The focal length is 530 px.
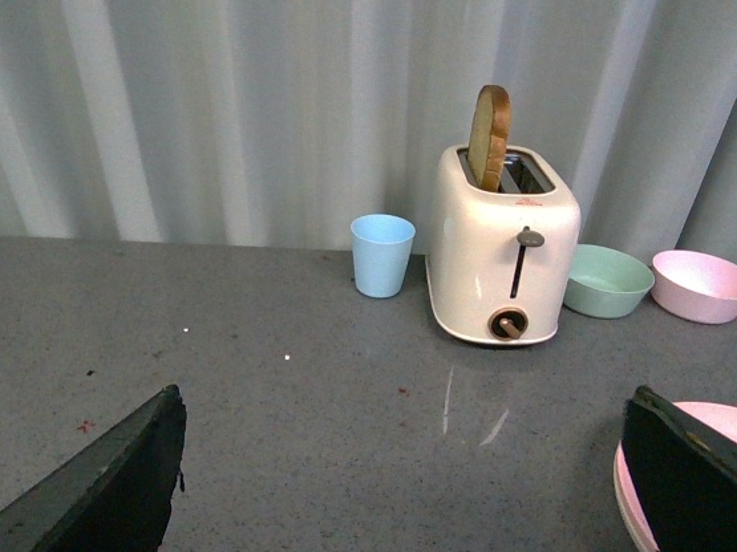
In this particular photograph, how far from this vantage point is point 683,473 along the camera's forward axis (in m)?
0.08

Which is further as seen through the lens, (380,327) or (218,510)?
(380,327)

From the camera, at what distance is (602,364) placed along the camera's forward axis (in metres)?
0.56

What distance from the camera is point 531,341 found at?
55.7cm

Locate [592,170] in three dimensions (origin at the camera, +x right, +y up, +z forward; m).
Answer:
(0.290, 0.136, 0.697)

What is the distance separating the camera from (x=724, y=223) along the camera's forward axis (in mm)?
722

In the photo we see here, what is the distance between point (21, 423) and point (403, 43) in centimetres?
57.2

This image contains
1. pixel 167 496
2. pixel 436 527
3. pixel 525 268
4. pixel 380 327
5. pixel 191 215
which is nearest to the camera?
pixel 167 496

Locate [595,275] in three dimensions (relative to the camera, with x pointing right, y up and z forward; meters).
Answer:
(0.305, 0.000, 0.721)

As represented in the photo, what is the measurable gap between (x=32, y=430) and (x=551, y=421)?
461 mm

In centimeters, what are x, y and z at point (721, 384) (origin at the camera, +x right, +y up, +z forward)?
(35.9, -11.0, 54.1)

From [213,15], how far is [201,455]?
478 millimetres

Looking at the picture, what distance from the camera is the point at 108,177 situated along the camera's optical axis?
71.1 cm

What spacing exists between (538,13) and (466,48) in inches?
3.58

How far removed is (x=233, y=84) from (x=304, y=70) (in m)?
0.09

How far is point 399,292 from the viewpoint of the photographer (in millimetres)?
674

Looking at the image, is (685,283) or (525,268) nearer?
(525,268)

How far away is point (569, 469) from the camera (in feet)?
1.43

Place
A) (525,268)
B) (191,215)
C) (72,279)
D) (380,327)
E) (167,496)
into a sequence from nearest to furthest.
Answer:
(167,496) → (525,268) → (380,327) → (72,279) → (191,215)

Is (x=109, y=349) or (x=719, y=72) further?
(x=719, y=72)

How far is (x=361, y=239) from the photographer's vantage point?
61.7 cm

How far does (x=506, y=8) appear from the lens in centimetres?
60.8

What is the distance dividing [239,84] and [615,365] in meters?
0.54
